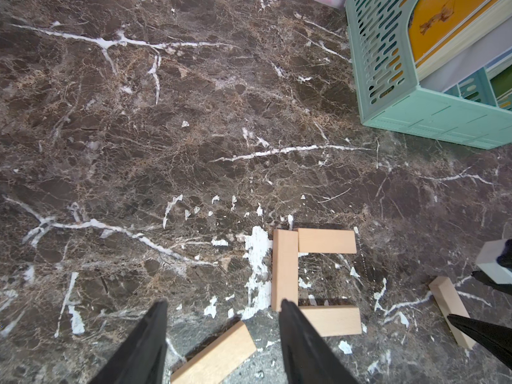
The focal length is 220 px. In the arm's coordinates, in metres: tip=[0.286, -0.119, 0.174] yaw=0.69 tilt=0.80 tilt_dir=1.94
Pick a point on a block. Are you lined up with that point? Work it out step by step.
Block: pixel (232, 348)
Spot straight below the gripper: (181, 279)
Gap right in the image ≈ 0.056 m
Gap up in the image ≈ -0.064 m
Image right, in the arm's axes = (cos(yaw), sin(yaw)) = (cos(0.69), sin(0.69)) = (0.771, 0.637)
Image up, in the arm's axes = (-sin(yaw), cos(yaw)) = (-0.637, 0.771)
Move = gap right × image right + gap up × image up = 0.056 × (0.771, 0.637) + (-0.064) × (-0.637, 0.771) = (0.084, -0.014) m
Target = tip + move = (0.286, -0.119) + (0.084, -0.014) = (0.370, -0.133) m
Distance to move = √(0.084² + (-0.014)²) = 0.085 m
Lined up (within 0.02 m)? 0.085 ≥ 0.02, so no
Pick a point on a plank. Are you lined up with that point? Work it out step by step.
Plank: pixel (315, 240)
Spot straight below the gripper: (181, 279)
Gap right in the image ≈ 0.169 m
Gap up in the image ≈ 0.041 m
Image right, in the arm's axes = (cos(yaw), sin(yaw)) = (cos(0.69), sin(0.69)) = (0.771, 0.637)
Image up, in the arm's axes = (-sin(yaw), cos(yaw)) = (-0.637, 0.771)
Move = gap right × image right + gap up × image up = 0.169 × (0.771, 0.637) + 0.041 × (-0.637, 0.771) = (0.104, 0.139) m
Target = tip + move = (0.286, -0.119) + (0.104, 0.139) = (0.390, 0.020) m
Distance to move = √(0.104² + 0.139²) = 0.174 m
Lined up (within 0.02 m)? 0.174 ≥ 0.02, so no
